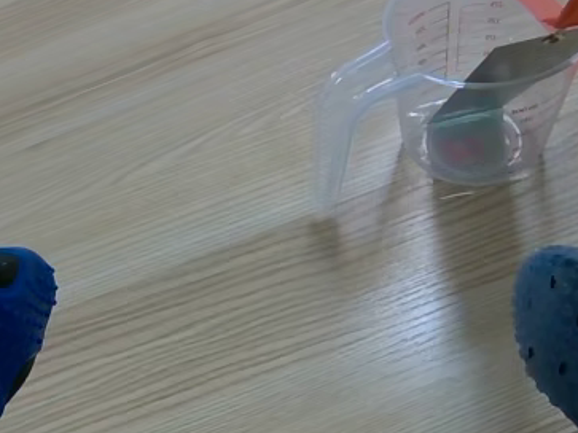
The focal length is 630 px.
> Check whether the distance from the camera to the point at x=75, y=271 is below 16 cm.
No.
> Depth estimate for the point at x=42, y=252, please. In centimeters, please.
Around 36.3 cm.
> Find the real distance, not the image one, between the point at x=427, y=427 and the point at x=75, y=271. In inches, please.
Around 8.2 in.
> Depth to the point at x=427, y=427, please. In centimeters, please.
Around 27.5 cm.
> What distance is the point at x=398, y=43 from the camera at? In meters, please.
Around 0.305 m.
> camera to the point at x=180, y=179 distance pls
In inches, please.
Around 14.9 in.
